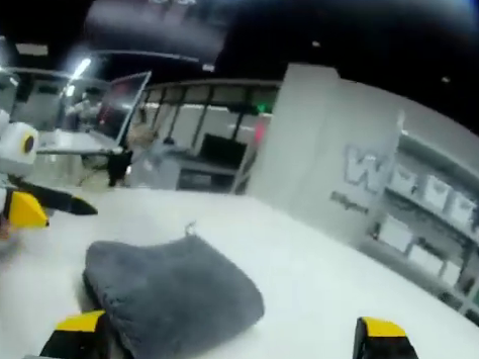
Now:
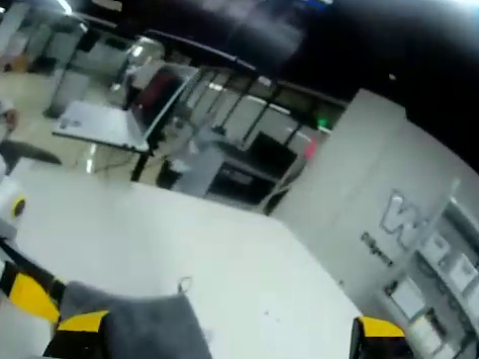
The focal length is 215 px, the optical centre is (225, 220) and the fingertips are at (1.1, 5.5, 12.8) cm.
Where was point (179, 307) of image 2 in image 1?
[194, 244]
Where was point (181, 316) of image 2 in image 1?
[199, 249]
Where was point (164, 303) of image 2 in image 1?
[183, 242]
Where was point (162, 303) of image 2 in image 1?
[180, 242]
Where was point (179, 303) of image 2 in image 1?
[192, 242]
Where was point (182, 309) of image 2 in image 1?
[198, 244]
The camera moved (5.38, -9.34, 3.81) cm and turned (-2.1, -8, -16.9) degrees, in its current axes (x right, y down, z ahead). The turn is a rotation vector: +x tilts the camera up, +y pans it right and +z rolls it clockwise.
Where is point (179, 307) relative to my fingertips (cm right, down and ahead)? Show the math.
Same point in image 1: (194, 244)
Lens distortion: too large to triangulate
Depth by eye ≈ 29.7 cm
Right of the camera ≈ -6.9 cm
Down from the camera ≈ 13.1 cm
Offset = (right, down, depth) - fingertips = (-6.9, 13.1, 29.7) - (1.1, 5.5, 12.8) = (-8.0, 7.6, 16.9) cm
If I closed now, would that point be between the fingertips? no
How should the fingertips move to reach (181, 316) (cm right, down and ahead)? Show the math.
Same point in image 1: (199, 249)
Lens distortion: too large to triangulate
Depth by eye ≈ 28.7 cm
Right of the camera ≈ -6.4 cm
Down from the camera ≈ 14.0 cm
Offset = (right, down, depth) - fingertips = (-6.4, 14.0, 28.7) - (1.1, 5.5, 12.8) = (-7.5, 8.5, 15.9) cm
If I closed now, would that point be between the fingertips? no
